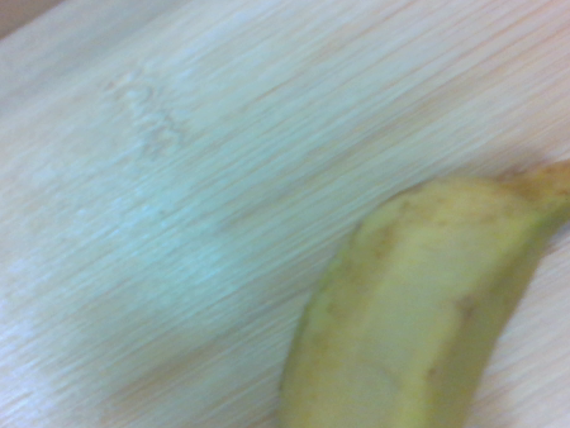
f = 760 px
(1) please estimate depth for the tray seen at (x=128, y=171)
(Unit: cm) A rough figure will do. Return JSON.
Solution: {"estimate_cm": 14}
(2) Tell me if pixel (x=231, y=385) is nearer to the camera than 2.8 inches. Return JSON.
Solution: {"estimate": false}
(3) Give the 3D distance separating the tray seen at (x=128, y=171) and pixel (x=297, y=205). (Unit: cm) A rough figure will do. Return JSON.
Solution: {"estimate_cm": 3}
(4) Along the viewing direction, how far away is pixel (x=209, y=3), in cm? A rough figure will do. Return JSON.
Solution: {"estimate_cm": 14}
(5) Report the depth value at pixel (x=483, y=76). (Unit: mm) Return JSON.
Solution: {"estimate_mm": 144}
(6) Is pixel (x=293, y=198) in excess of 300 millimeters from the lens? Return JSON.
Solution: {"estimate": false}
